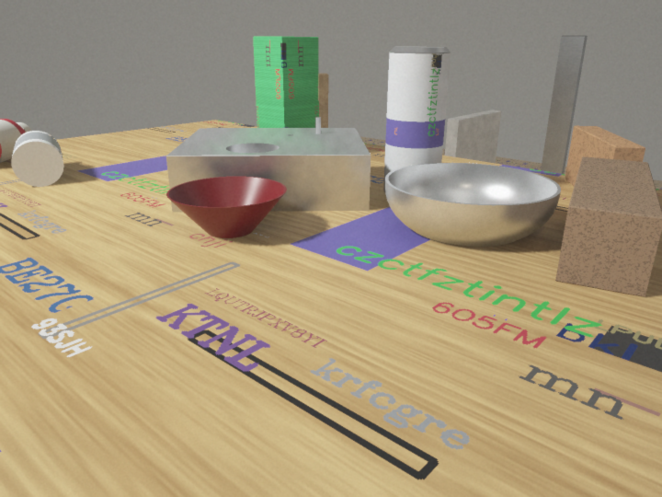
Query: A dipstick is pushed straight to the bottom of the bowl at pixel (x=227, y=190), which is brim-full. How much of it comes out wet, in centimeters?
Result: 2.8
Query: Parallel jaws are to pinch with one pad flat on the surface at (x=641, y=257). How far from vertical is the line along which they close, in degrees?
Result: 90
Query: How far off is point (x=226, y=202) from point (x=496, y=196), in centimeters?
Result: 23.2
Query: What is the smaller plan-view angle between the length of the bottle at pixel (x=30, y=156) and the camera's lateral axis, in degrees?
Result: 63
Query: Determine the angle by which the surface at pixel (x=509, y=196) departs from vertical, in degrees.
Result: 33
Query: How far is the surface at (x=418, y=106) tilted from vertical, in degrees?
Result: 0
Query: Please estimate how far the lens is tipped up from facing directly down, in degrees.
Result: 68
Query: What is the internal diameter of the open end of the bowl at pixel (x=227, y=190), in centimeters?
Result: 8.7
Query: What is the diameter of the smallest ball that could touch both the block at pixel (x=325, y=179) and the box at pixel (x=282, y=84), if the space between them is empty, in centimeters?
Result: 4.4
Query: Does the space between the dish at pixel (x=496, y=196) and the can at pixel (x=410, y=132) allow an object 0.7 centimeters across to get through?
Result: no
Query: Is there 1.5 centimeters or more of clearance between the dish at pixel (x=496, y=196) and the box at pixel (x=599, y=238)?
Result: no
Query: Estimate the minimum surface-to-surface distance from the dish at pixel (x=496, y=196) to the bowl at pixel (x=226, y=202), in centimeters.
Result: 7.7
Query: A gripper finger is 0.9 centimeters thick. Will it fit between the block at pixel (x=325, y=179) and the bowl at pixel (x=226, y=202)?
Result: no
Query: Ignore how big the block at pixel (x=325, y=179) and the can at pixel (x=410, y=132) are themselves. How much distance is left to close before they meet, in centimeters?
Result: 2.0
